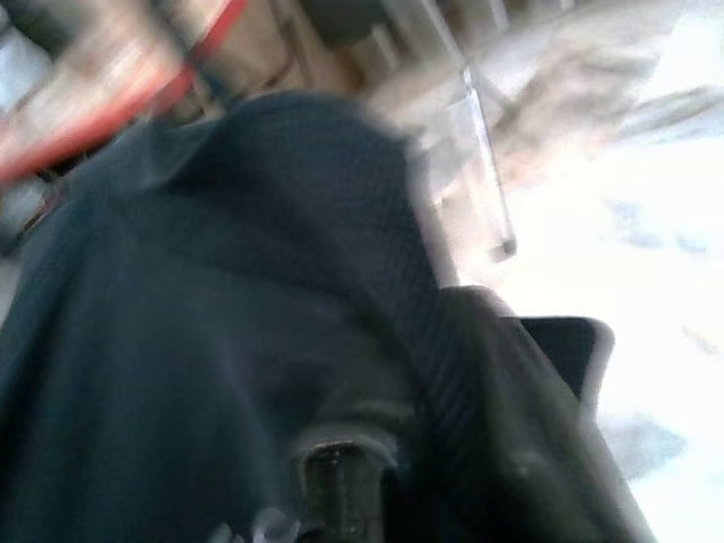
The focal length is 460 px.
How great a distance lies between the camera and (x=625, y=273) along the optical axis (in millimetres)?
873

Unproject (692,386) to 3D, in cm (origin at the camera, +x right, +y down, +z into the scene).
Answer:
(53.0, 19.2, 72.4)

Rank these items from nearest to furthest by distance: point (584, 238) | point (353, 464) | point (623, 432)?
point (353, 464) < point (623, 432) < point (584, 238)

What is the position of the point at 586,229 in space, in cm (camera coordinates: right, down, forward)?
(47.7, -8.0, 96.4)

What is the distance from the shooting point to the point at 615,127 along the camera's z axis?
107.1 centimetres

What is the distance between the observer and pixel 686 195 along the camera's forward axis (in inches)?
35.19

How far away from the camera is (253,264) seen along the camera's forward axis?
8.8 centimetres

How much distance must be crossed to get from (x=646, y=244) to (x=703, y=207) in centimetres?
12.3

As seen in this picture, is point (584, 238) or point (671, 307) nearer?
point (671, 307)

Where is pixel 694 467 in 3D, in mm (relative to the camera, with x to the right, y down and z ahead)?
(488, 296, 666)

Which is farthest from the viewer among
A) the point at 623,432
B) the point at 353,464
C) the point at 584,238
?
the point at 584,238

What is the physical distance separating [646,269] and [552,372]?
94.2cm

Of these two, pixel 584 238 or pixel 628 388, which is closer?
pixel 628 388

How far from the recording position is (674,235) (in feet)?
2.836

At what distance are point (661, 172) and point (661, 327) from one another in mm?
356

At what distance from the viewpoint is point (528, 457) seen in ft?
0.191

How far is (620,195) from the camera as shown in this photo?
3.173ft

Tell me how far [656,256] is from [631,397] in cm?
28.3

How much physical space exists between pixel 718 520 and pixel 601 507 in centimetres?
79.4

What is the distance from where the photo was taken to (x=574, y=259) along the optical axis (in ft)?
3.086

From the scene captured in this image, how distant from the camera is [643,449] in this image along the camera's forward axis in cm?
70.9

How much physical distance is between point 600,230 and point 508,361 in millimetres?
1009
